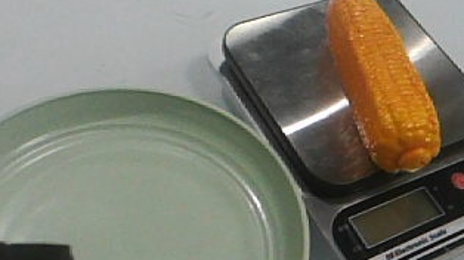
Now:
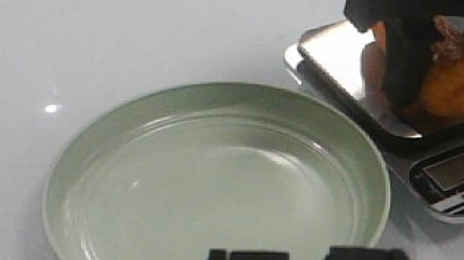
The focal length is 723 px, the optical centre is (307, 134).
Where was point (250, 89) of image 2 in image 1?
[164, 99]
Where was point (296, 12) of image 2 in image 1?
out of view
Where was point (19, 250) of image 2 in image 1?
out of view
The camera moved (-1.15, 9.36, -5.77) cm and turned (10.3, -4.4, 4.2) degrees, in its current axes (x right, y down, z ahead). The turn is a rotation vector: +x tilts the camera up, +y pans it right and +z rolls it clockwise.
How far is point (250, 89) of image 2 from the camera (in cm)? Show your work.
Match in image 1: (164, 99)
Lens distortion: small
With the camera's turn undone = (164, 99) rotated by (-10.3, 4.4, -4.2) degrees = (223, 238)
Disparity in y = 238 − 89 = 149 px
Pixels from centre = 238 − 134 = 104 px
Depth = (focal length × move down − pixels from centre × move ahead) ÷ disparity = (723 × 9.36 − 104 × (-5.77)) ÷ 149 = (6767.28 − (-600.08)) ÷ 149 = 7367.36 ÷ 149 = 49.4 cm
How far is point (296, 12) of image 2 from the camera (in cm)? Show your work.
Match in image 1: out of view, so can't triangulate
Depth by eye ≈ 63.6 cm
